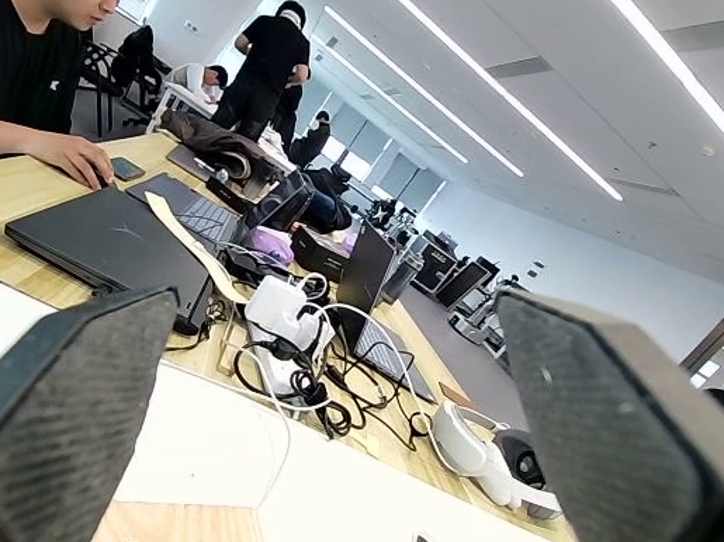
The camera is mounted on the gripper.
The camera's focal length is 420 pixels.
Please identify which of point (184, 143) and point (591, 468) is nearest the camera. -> Point (591, 468)
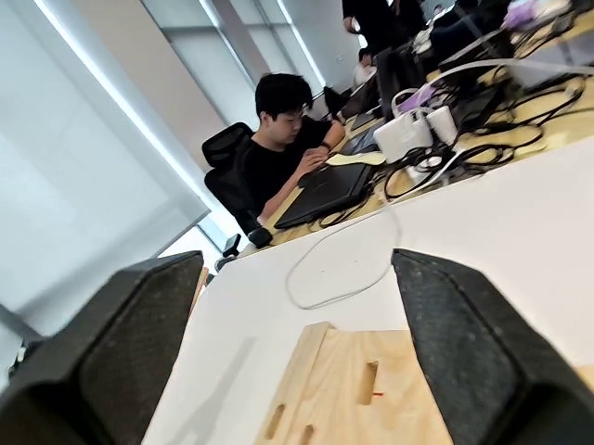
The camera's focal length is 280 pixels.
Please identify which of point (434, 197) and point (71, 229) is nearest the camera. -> Point (434, 197)
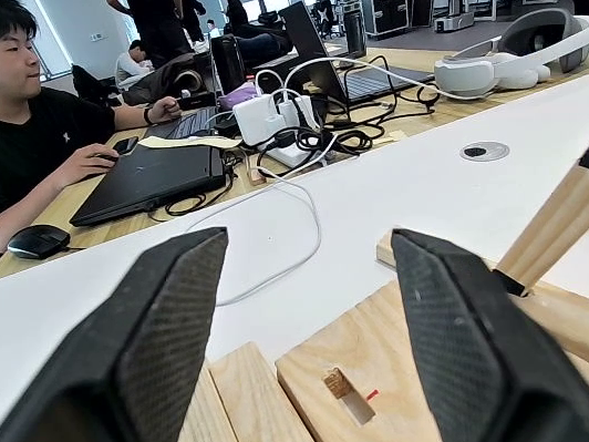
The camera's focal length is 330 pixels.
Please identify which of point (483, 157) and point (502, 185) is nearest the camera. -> Point (502, 185)
